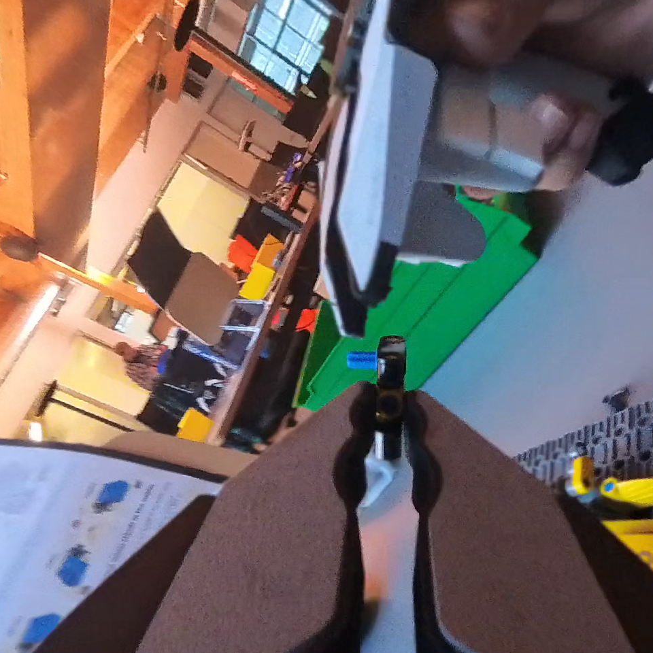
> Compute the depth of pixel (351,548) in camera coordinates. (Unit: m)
Approximately 0.081 metres.
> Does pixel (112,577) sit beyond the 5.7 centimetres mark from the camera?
yes
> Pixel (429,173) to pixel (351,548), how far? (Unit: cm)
I'd say 12.1 centimetres.
